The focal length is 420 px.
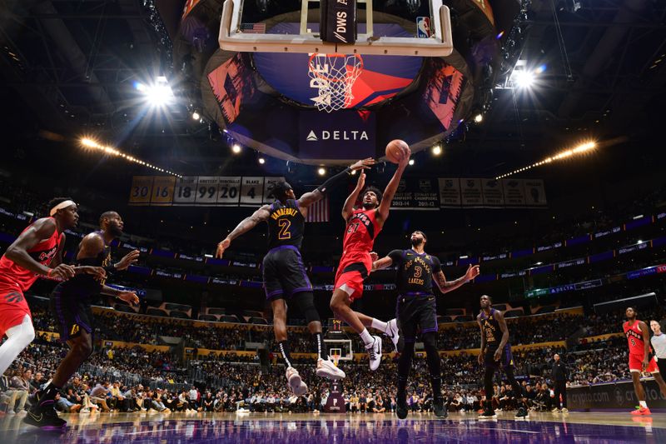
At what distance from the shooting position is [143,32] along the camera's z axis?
15.7 meters

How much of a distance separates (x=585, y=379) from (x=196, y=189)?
20.6m

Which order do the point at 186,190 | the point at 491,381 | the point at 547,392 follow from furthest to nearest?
the point at 186,190, the point at 547,392, the point at 491,381

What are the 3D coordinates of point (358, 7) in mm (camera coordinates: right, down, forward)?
(384, -3236, 6402)

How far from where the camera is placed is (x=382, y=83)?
10.3 metres

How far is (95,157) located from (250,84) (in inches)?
799

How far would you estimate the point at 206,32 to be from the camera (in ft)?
26.3

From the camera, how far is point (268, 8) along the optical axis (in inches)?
361

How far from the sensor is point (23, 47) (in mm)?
16547

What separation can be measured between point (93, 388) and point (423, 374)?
18319mm

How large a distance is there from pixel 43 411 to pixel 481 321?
265 inches

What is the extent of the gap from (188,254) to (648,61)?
29.3 m

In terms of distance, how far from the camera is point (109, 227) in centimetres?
487

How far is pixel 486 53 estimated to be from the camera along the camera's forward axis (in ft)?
27.6

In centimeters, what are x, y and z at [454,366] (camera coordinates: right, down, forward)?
(772, 923, 2697)

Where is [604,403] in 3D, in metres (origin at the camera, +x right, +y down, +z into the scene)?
(8.53, 5.69, 13.28)

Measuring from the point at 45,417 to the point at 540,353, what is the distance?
27291 millimetres

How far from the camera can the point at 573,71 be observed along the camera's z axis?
57.3 ft

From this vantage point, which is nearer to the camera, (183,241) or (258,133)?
(258,133)

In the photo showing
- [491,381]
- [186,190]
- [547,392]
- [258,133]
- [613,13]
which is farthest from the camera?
[186,190]

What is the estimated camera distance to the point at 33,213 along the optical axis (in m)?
24.7

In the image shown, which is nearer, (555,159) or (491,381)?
(491,381)

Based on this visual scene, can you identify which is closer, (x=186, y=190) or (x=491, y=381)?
(x=491, y=381)
